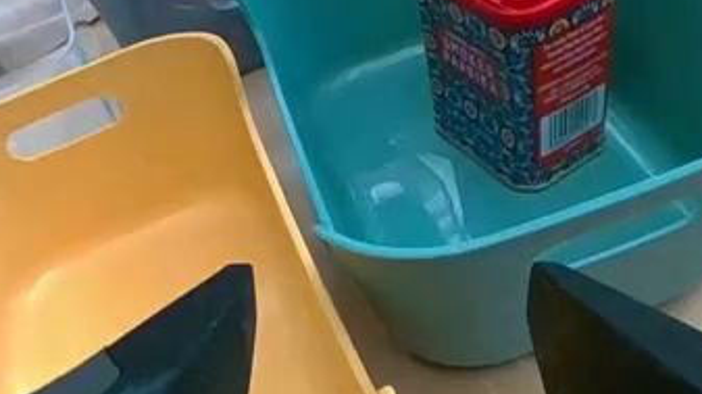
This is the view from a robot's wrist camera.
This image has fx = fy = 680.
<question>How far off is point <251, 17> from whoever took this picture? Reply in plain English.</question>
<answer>10.7 in or so.</answer>
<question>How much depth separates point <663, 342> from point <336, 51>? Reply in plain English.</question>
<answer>Close to 10.0 in.</answer>
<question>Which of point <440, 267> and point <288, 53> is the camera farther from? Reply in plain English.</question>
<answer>It's point <288, 53>.</answer>
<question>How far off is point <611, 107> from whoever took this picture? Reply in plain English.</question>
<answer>Looks like 11.0 in.</answer>
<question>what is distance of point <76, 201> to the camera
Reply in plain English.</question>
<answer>I'd say 11.4 in.</answer>
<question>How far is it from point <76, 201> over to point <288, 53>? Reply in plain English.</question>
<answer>It's about 4.6 in.</answer>
